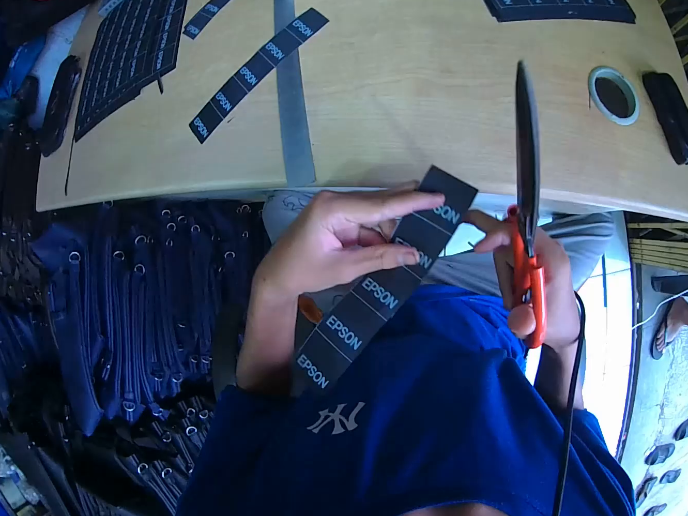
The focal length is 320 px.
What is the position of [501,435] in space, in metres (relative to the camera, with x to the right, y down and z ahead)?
(0.121, 0.142, 0.200)

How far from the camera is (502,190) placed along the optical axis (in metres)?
0.25

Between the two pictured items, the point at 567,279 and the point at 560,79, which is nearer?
the point at 567,279

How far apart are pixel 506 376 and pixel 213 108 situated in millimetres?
443

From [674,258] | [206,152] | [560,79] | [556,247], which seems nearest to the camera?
[556,247]

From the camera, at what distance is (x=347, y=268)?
0.23 m

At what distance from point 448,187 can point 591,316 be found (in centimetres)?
105.0

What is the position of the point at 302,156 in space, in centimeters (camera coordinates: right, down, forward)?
(-4.1, -9.7, 29.1)

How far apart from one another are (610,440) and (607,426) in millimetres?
105

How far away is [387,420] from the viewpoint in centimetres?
22.3

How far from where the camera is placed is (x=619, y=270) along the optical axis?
0.81 meters

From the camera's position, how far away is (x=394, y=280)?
0.775 ft

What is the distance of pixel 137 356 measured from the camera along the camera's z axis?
1.716 ft

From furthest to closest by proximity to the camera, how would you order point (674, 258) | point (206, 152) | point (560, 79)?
1. point (674, 258)
2. point (206, 152)
3. point (560, 79)

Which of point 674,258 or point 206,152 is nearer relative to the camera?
point 206,152

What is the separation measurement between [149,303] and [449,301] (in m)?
0.58

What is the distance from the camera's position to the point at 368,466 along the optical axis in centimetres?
17.8

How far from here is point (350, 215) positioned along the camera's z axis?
0.22 m

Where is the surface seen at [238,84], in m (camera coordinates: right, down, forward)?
(-0.124, -0.194, 0.306)

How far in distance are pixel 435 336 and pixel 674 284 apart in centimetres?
114.9

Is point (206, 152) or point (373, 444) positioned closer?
point (373, 444)

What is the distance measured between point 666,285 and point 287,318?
1.34 meters

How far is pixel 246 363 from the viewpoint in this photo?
321 mm
